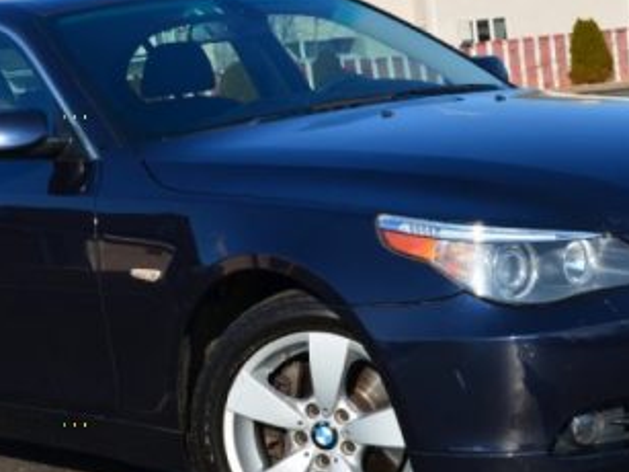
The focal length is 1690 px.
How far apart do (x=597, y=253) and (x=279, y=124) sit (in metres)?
1.31

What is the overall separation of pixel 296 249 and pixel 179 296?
470mm

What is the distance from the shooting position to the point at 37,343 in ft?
17.0

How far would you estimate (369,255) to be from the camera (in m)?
4.22

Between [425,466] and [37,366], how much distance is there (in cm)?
153

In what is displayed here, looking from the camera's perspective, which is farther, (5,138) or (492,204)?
(5,138)

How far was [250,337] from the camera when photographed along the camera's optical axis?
450cm

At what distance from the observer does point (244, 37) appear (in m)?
5.55

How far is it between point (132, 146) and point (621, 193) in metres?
1.51

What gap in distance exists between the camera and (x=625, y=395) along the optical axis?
403cm

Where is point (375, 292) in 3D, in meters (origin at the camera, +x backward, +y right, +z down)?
(-4.19, 0.15, 0.14)

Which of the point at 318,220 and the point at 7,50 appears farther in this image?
the point at 7,50

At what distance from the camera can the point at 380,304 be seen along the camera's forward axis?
164 inches

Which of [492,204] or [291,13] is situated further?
[291,13]

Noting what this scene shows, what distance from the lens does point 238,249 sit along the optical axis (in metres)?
4.51

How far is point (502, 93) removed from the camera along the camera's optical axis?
558cm

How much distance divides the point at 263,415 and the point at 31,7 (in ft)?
5.92

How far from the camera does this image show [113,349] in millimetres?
4925

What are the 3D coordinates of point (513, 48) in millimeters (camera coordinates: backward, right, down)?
(-39829, 4688, -4422)

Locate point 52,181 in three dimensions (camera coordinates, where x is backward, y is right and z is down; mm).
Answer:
(-5073, -787, -163)

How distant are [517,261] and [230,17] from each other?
191 centimetres
